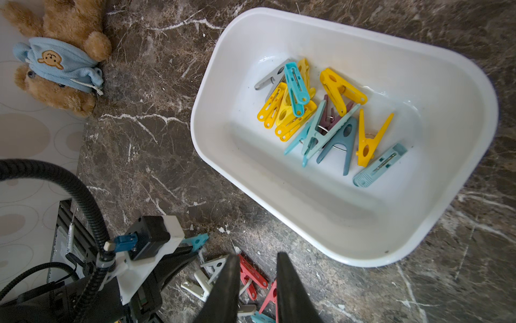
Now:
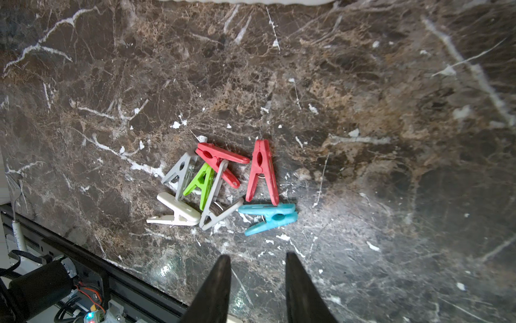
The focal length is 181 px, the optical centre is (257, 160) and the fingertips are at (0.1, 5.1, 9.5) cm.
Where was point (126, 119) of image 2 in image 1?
[185, 204]
